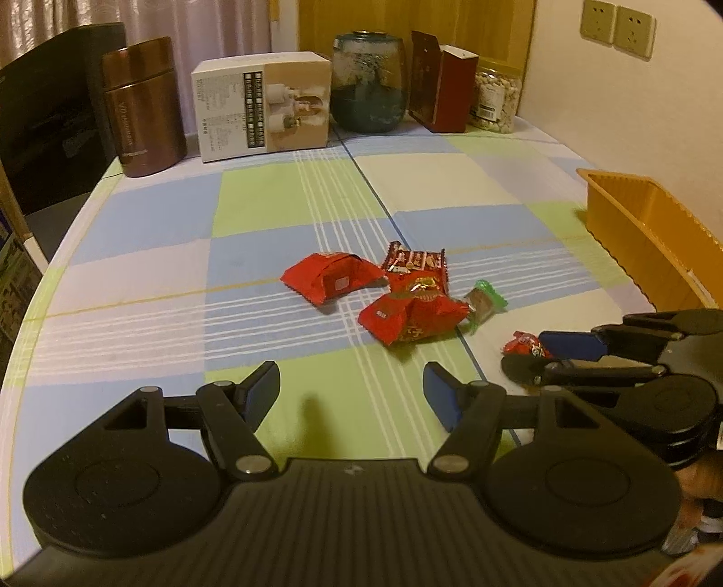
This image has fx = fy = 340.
(1) Could you check if the green-ended sweet is to the left or right of the red packet in this image?
Solution: right
(2) Hey, how would you shift the red packet at (332, 281) so it ends up where the flat red wrapper at (415, 262) is? Use the camera's left/right, up/down and forward/back.
Solution: 0.066 metres right, 0.016 metres up, 0.027 metres forward
(3) Is the width of the red packet shorter than 0.046 metres? Answer yes or no.
Solution: yes
